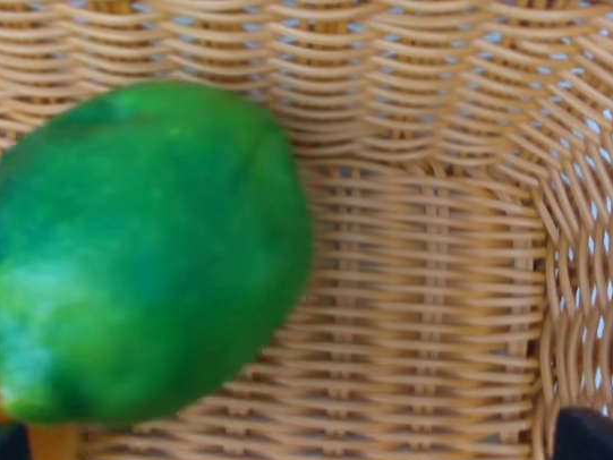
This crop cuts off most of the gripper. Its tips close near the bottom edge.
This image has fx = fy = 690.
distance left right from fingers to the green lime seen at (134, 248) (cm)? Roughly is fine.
left by 3 cm
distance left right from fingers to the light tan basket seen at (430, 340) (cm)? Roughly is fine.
right by 5 cm
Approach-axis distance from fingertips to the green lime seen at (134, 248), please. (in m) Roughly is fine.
0.03 m
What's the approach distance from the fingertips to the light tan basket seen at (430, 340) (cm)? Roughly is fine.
9 cm
